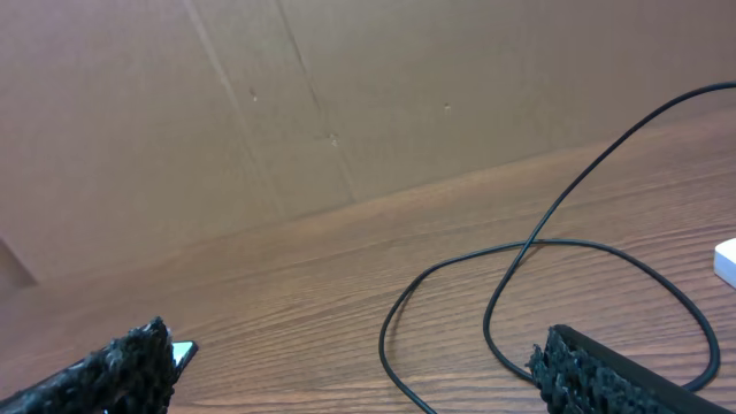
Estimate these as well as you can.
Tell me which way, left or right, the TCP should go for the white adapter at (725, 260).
right

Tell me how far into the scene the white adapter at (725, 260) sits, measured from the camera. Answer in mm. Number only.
279

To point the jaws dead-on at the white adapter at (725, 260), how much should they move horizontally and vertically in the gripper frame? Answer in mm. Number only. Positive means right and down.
270, 82

